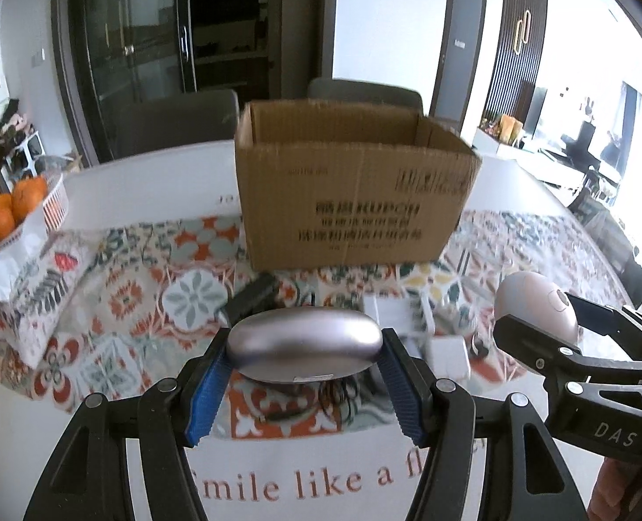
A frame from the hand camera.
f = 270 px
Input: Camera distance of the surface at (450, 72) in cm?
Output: 264.9
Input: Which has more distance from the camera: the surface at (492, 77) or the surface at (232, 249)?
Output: surface at (492, 77)
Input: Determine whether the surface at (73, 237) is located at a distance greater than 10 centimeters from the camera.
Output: Yep.
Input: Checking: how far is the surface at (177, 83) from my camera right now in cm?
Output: 110.0
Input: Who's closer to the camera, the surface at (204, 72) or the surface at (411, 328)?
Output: surface at (411, 328)
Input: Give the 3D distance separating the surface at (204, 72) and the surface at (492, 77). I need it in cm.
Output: 310.5
